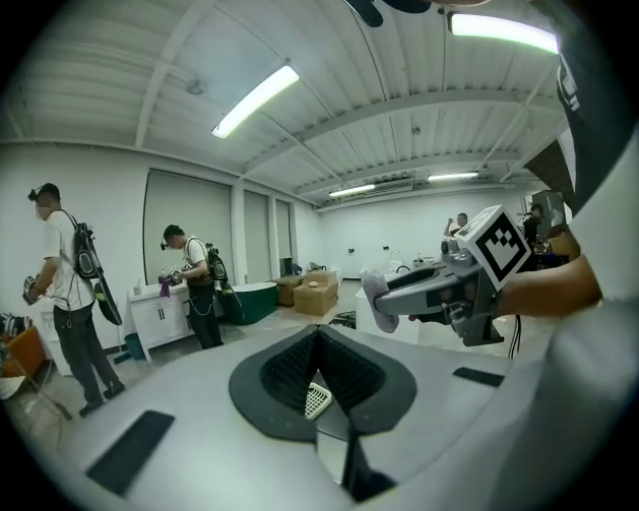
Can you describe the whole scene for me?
This is a wide fisheye view of a bright, white-walled room with long ceiling lights and several people working in it. Two people on the left wear caps and backpack-like gear, and cardboard boxes sit near a dark green tub in the background. On the right, an arm reaches in beside a grey device carrying a black-and-white marker.
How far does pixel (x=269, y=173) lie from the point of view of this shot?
~3.03 m
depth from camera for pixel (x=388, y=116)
~1.38 m
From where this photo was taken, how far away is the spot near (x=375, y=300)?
~0.18 m
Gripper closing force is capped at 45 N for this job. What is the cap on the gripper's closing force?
45 N
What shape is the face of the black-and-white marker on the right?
Square
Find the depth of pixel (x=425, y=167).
~2.56 m
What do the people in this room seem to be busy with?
Working with hand-held grippers
